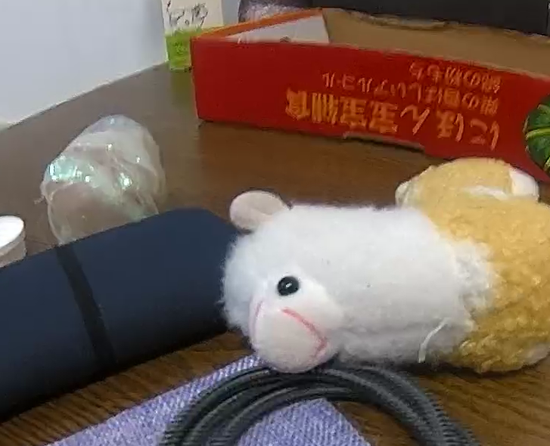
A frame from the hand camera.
How far back from the lens is pixel (499, 267)? Tell me briefly.
=> About 16.1 cm.
Give the depth of pixel (308, 330) relative to the camera. Answer in a sentence.
=> I'd say 15.9 cm.
What's the depth of pixel (206, 176) in this frame? Tell me briefly.
=> About 36.0 cm.
Can you estimate how far pixel (308, 330) is from pixel (483, 265)? Answer in a sentence.
=> That's roughly 5.6 cm.
What's the camera's distance to pixel (483, 265)? Answer in a sentence.
=> It's about 16.1 cm away.
which is nearer, pixel (156, 266) or pixel (494, 399)
Answer in a sentence.
=> The closer one is pixel (494, 399).
What is the true 3D distance from pixel (206, 176) to pixel (156, 266)? Tell me briefly.
=> Around 15.8 cm.
